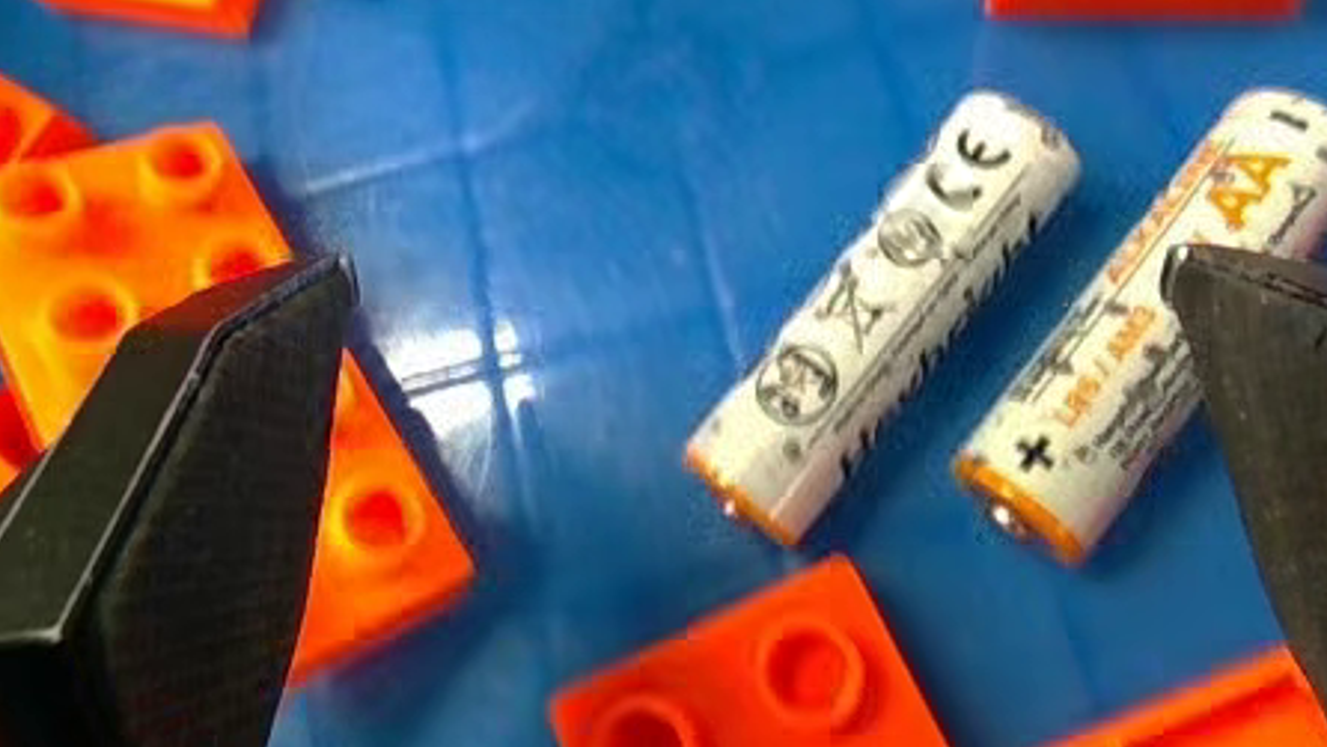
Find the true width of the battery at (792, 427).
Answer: 1.4 cm
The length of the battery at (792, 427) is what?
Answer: 5.1 cm
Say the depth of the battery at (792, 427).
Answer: 11.6 cm
